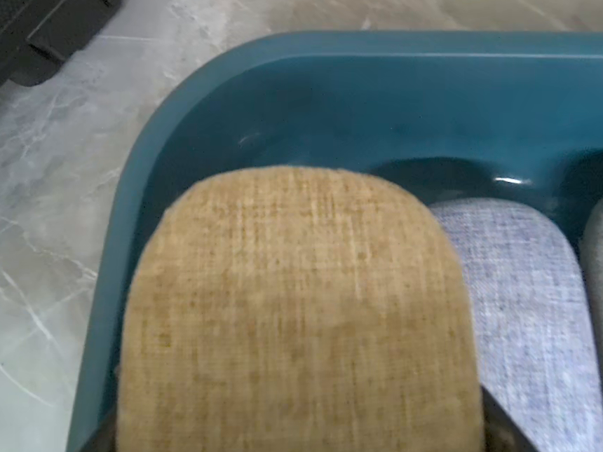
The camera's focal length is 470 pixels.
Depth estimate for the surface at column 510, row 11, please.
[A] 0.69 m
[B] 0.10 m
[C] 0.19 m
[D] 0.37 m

C

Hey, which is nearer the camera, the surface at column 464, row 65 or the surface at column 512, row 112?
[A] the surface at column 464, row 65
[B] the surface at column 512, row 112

A

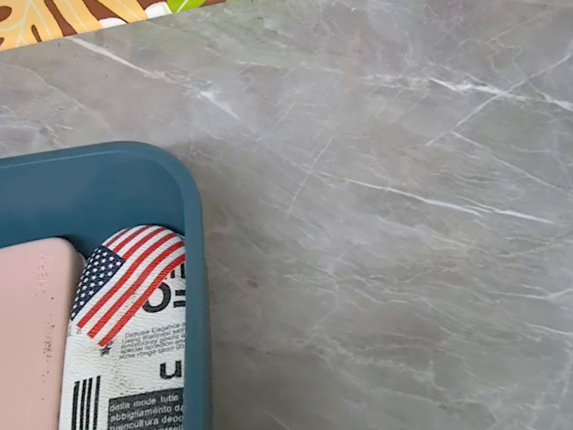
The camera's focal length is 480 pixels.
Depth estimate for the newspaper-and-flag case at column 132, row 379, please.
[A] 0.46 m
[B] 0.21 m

B

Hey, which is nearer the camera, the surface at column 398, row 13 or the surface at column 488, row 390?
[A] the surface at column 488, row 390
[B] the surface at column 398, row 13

A

